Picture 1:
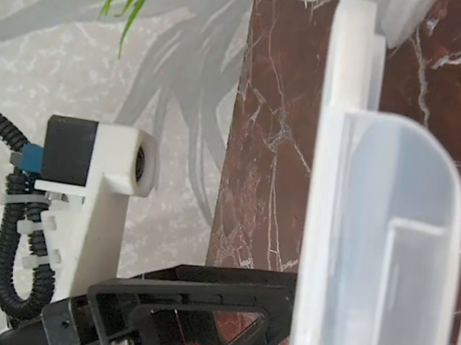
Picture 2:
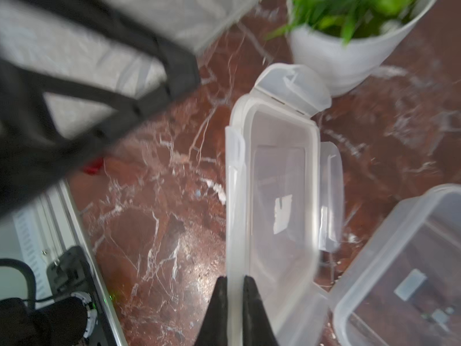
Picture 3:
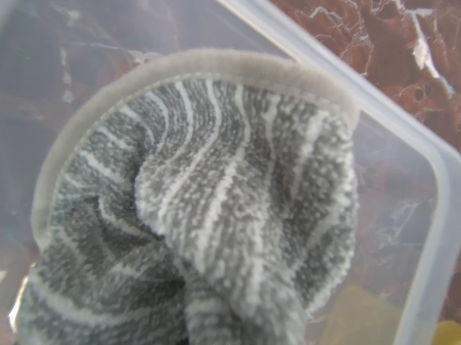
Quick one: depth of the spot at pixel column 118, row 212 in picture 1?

That's 25.3cm.

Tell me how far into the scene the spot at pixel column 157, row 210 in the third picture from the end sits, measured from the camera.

Around 59.4cm.

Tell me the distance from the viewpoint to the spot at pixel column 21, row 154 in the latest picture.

The spot at pixel column 21, row 154 in the latest picture sits about 9.8cm away.

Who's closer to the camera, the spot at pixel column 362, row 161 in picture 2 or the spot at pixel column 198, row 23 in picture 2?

The spot at pixel column 362, row 161 in picture 2 is the nearer one.

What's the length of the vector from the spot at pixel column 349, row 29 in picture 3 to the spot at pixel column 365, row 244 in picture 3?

About 16.3cm apart.

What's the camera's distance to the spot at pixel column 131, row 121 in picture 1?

Maybe 54.4cm.

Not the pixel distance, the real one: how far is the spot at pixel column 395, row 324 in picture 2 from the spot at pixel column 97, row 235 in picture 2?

Around 43.9cm.

